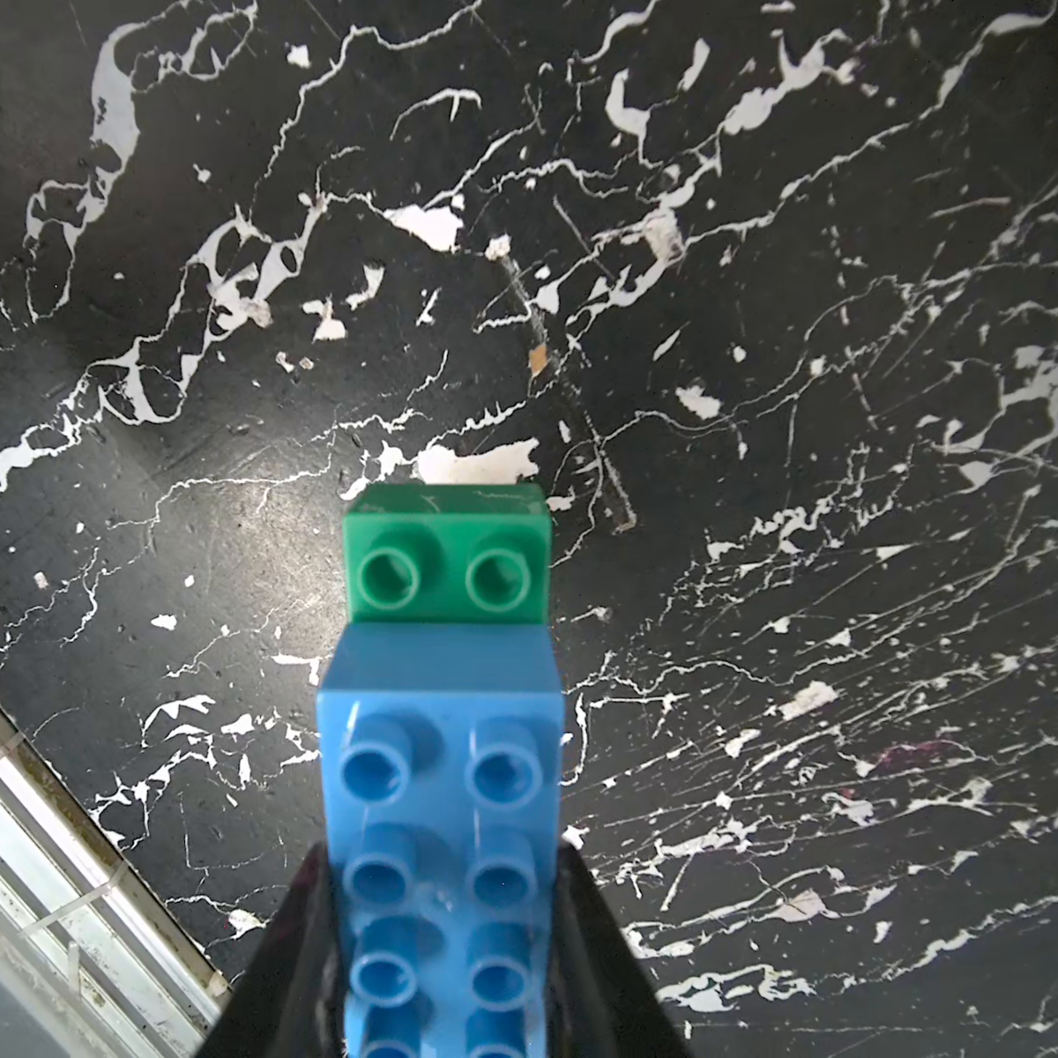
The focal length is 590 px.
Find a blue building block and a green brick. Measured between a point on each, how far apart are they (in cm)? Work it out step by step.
Blue building block: at (437, 699), depth ≈ 7.5 cm
Green brick: at (450, 548), depth ≈ 8.7 cm
Gap across the image ≈ 1.8 cm
Depth gap = 8.7 - 7.5 = 1.2 cm
Total distance = sqrt(gap across the image^2 + depth gap^2) = sqrt(1.8^2 + 1.2^2) = 2.2 cm
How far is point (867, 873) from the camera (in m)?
0.238
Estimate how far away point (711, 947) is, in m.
0.255
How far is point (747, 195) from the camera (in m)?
0.171
